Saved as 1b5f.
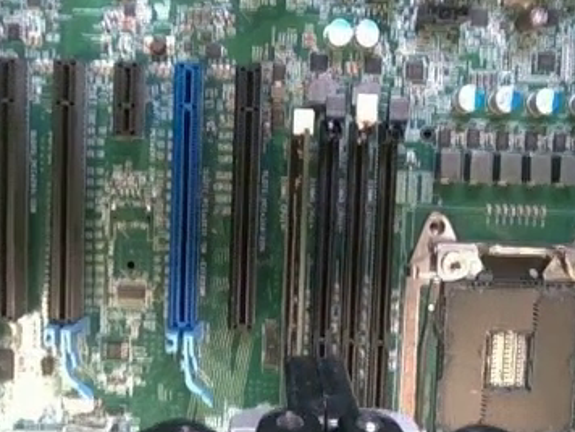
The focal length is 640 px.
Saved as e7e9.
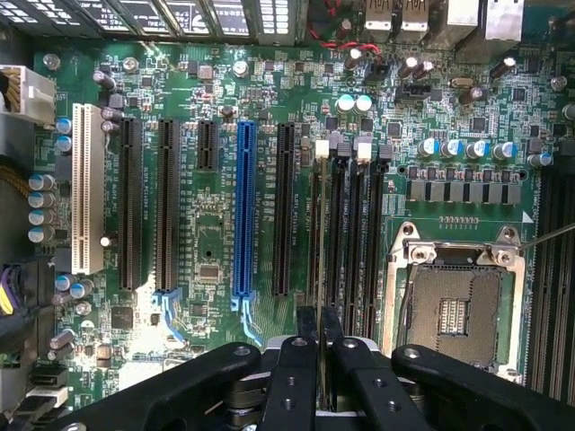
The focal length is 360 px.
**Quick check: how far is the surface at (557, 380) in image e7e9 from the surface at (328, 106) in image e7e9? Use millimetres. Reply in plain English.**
The straight-line distance between the surface at (557, 380) in image e7e9 and the surface at (328, 106) in image e7e9 is 198 mm.

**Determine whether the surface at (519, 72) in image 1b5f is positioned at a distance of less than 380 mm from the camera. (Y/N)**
Y

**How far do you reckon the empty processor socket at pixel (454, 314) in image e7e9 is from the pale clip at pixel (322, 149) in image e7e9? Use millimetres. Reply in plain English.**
Straight-line distance, the empty processor socket at pixel (454, 314) in image e7e9 to the pale clip at pixel (322, 149) in image e7e9: 116 mm.

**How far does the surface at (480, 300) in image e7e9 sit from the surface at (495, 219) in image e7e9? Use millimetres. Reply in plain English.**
Taking depth into account, the surface at (495, 219) in image e7e9 and the surface at (480, 300) in image e7e9 are 45 mm apart.

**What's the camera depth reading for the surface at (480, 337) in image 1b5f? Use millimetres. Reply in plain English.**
Looking through the camera, the surface at (480, 337) in image 1b5f is about 229 mm away.

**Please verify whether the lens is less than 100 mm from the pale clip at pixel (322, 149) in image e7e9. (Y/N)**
N

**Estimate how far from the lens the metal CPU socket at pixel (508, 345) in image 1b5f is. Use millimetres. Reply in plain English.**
The camera's distance to the metal CPU socket at pixel (508, 345) in image 1b5f comes out to 229 mm.

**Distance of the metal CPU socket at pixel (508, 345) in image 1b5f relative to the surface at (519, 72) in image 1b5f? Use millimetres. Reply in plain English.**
The actual distance between the surface at (519, 72) in image 1b5f and the metal CPU socket at pixel (508, 345) in image 1b5f is close to 96 mm.

